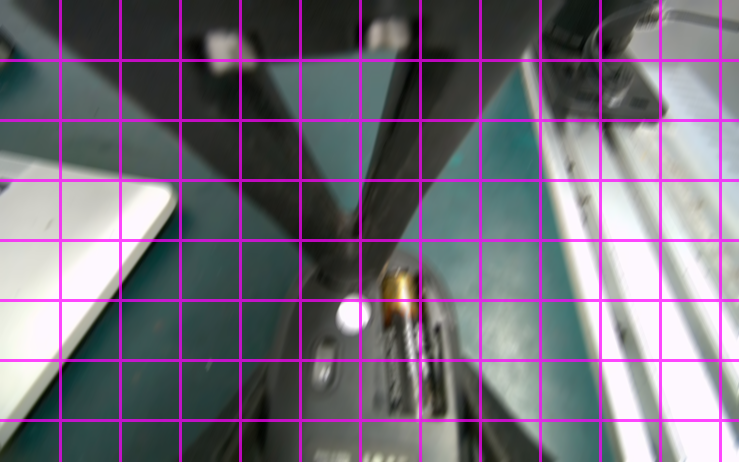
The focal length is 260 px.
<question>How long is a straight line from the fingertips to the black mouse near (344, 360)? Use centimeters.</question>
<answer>2.9 cm</answer>
